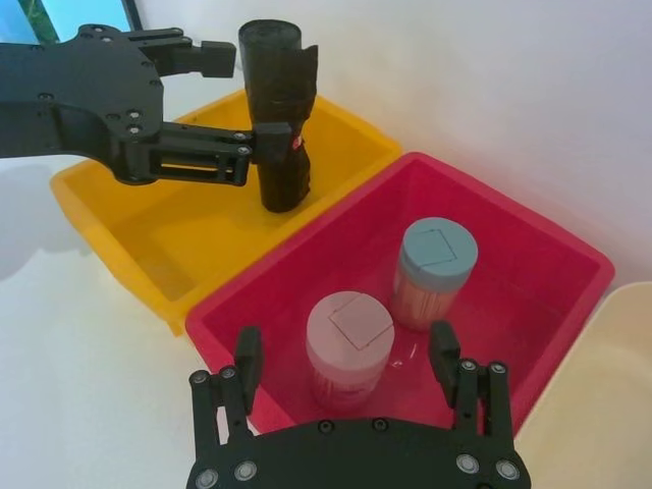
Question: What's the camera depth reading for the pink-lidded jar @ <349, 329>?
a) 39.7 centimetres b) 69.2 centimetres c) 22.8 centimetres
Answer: c)

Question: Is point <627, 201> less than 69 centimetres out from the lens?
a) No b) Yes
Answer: b)

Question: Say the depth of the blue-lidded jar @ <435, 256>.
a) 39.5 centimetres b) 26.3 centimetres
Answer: b)

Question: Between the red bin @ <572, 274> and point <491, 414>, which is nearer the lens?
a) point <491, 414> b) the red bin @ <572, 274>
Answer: a)

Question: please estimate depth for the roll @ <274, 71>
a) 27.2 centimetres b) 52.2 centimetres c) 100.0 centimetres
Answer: a)

